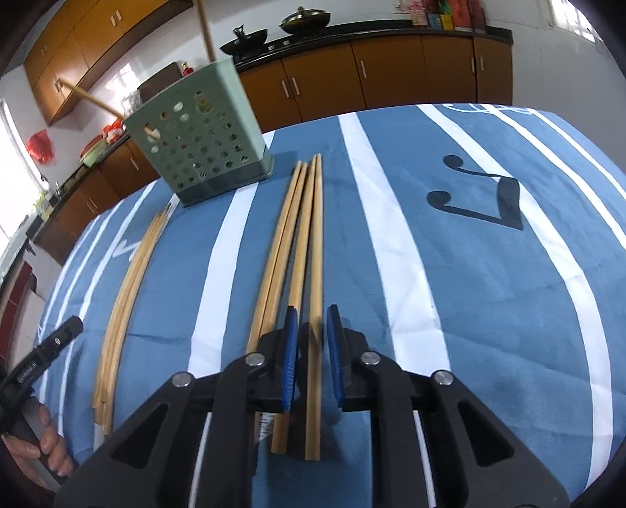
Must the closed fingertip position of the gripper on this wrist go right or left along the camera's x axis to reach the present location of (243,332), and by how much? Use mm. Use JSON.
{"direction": "left", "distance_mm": 46}

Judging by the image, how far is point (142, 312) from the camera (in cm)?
18.3

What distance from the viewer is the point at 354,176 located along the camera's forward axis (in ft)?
0.712

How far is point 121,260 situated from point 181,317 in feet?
0.634

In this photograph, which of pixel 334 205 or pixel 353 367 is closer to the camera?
pixel 353 367

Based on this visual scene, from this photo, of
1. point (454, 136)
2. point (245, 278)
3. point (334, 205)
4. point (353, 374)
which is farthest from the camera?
point (454, 136)

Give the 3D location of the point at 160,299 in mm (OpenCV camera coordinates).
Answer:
(-139, 41, 186)

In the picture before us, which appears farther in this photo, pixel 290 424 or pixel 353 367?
pixel 290 424

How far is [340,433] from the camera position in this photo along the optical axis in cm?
9.4

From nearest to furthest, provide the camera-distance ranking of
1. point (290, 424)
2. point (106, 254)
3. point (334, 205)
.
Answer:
point (290, 424), point (334, 205), point (106, 254)

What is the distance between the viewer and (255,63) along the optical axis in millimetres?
949

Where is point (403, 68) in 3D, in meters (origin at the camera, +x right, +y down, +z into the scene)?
(0.520, -1.058, 0.983)

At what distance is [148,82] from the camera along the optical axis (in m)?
1.212

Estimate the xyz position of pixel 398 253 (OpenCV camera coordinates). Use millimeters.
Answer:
(57, -1, 151)

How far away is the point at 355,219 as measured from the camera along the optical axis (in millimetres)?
181

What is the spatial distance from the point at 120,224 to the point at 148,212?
3.93 inches

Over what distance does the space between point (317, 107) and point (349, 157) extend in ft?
3.909

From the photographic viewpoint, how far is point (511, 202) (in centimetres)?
14.7

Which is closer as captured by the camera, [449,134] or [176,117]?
[176,117]

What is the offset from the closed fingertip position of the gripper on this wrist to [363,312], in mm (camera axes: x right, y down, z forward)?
(28, -4, 4)

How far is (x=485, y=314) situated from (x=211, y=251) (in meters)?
0.217

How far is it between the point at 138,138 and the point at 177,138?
0.051m

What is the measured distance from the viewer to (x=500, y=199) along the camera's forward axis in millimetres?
153

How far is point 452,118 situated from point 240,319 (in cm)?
36.3

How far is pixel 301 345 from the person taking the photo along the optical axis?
0.408 ft

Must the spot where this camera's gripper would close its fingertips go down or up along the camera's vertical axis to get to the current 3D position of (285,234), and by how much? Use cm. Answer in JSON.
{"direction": "up", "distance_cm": 5.2}

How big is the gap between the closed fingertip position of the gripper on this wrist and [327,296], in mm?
22
